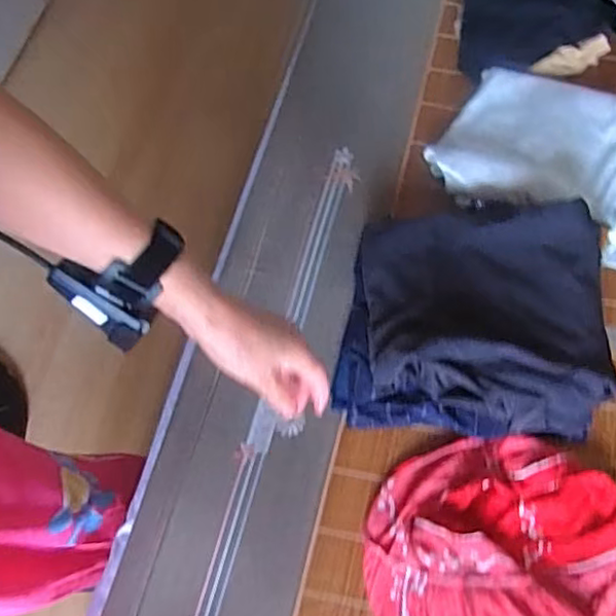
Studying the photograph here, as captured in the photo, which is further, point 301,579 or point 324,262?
point 324,262

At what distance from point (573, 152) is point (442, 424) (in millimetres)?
357

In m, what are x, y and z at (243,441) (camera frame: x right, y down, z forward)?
(-0.063, 0.134, 0.664)

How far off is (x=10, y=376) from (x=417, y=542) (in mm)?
1057

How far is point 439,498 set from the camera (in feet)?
2.001

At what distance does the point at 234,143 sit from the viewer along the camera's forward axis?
70.51 inches

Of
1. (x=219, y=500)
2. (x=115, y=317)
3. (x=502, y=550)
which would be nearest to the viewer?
(x=115, y=317)

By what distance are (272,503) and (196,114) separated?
55.23 inches

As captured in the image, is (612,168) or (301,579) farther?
(612,168)

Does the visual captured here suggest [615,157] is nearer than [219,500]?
No

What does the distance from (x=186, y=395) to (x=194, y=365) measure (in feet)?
0.107

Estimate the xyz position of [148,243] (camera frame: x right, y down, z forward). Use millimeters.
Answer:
(-101, -41, 443)

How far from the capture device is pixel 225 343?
1.536ft

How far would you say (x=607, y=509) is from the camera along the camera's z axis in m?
0.583

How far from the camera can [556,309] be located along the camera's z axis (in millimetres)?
603

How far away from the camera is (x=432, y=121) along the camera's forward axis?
844 millimetres

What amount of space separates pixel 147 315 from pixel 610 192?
52.8 cm

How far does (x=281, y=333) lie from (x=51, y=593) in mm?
391

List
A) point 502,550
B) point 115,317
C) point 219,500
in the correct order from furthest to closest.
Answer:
point 219,500 → point 502,550 → point 115,317

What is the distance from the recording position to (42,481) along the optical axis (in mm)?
633

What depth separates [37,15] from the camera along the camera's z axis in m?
2.029

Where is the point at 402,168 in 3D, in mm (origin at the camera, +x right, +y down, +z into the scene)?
(117, -170, 805)

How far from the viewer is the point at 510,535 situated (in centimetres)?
57.5
